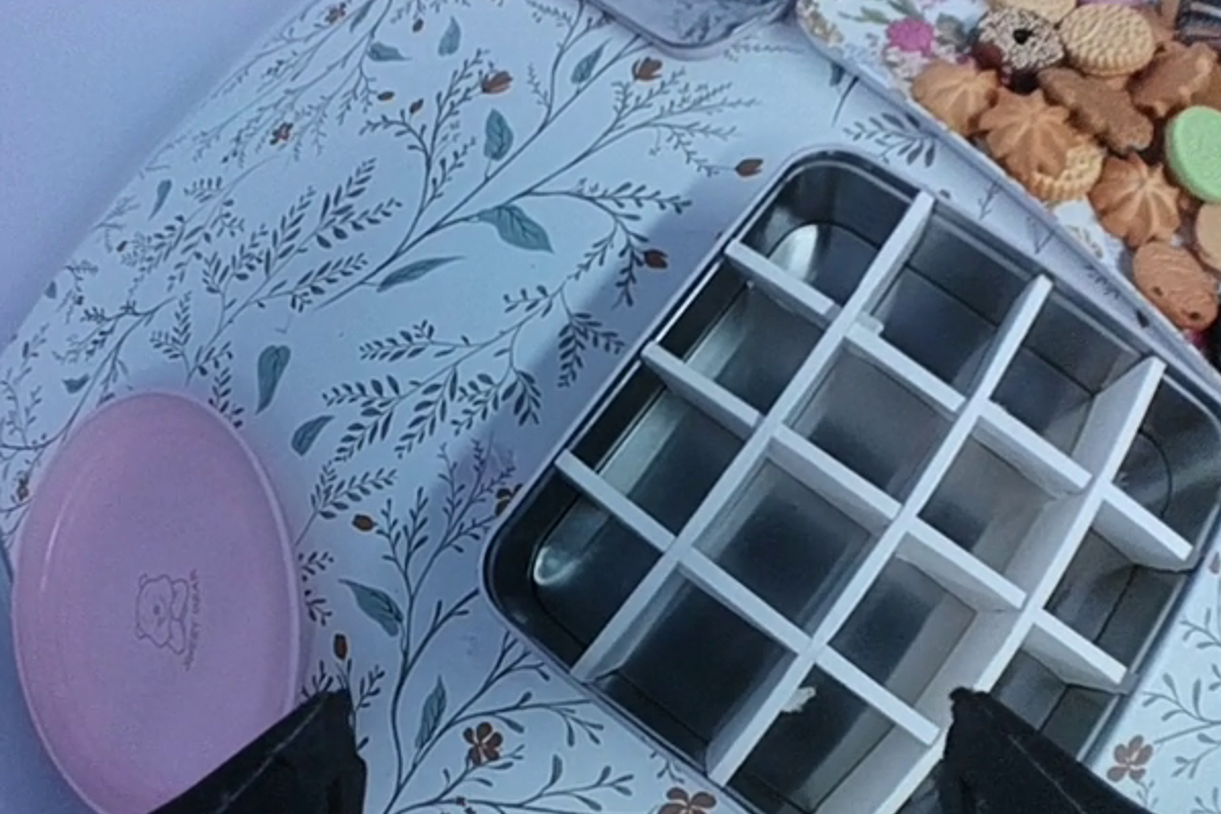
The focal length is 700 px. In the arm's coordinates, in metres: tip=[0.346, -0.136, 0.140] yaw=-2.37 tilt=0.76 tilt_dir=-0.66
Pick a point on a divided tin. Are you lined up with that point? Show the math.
Divided tin: at (880, 522)
Going straight down, the gripper lands at: (705, 662)
Offset right in the image ≈ 0.054 m
Offset up in the image ≈ 0.041 m
Image right, in the arm's axes = (cos(yaw), sin(yaw)) = (cos(-2.37), sin(-2.37)) = (-0.717, -0.697)
Image up, in the arm's axes = (-sin(yaw), cos(yaw)) = (0.697, -0.717)
Move = offset right * image right + offset up * image up = 0.054 * (-0.717, -0.697) + 0.041 * (0.697, -0.717) = (-0.010, -0.067) m
Goal = tip + move = (0.346, -0.136) + (-0.010, -0.067) = (0.336, -0.203) m
Distance to move = sqrt((-0.010)^2 + (-0.067)^2) = 0.068 m
Lined up (within 0.02 m)? 0.068 >= 0.02, so no
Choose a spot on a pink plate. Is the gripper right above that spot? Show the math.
Pink plate: at (154, 604)
Going straight down, the gripper lands at: (705, 662)
Offset right in the image ≈ -0.246 m
Offset up in the image ≈ 0.005 m
Image right, in the arm's axes = (cos(yaw), sin(yaw)) = (cos(-2.37), sin(-2.37)) = (-0.717, -0.697)
Image up, in the arm's axes = (-sin(yaw), cos(yaw)) = (0.697, -0.717)
Move = offset right * image right + offset up * image up = -0.246 * (-0.717, -0.697) + 0.005 * (0.697, -0.717) = (0.180, 0.168) m
Goal = tip + move = (0.346, -0.136) + (0.180, 0.168) = (0.526, 0.032) m
Distance to move = sqrt(0.180^2 + 0.168^2) = 0.246 m
Lined up (within 0.02 m)? 0.246 >= 0.02, so no
